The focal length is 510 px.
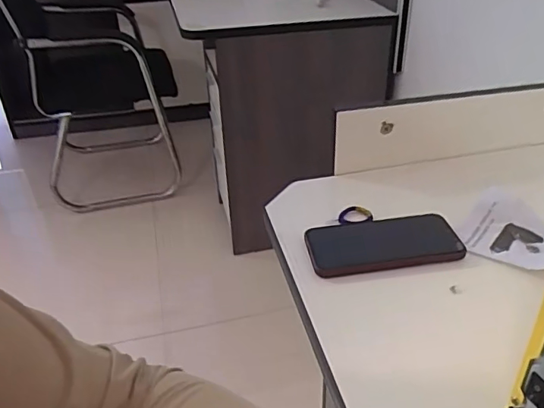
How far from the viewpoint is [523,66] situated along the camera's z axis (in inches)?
54.74

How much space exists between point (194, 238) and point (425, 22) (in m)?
1.260

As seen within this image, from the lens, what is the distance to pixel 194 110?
2.659m

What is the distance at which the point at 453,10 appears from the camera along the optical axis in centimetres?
137.2

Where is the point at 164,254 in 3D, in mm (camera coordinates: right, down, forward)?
(-456, 214, 2163)

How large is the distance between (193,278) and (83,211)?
52.4 centimetres

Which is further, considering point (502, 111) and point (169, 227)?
point (169, 227)

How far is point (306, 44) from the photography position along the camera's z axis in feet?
4.479

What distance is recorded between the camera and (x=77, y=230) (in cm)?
212.4

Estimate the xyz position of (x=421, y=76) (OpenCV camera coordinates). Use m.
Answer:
(0.451, -0.385, 1.510)

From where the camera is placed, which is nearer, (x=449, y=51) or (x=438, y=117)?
(x=438, y=117)

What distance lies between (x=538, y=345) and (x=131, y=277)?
200.2cm

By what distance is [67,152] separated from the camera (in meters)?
2.479

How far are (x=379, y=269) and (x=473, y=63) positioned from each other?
1.113 metres

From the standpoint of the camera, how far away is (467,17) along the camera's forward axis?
4.388 ft

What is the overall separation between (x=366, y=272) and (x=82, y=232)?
183.2 centimetres

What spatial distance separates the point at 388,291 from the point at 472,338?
3.59 inches

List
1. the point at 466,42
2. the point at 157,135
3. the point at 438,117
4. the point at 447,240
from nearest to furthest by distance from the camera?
the point at 447,240
the point at 438,117
the point at 466,42
the point at 157,135

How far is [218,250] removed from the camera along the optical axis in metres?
2.169

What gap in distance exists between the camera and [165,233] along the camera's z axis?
2163 millimetres

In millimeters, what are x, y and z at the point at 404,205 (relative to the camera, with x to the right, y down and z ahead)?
(173, 3, 653)

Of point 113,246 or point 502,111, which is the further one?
point 113,246

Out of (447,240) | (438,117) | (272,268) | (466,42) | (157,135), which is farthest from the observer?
(157,135)
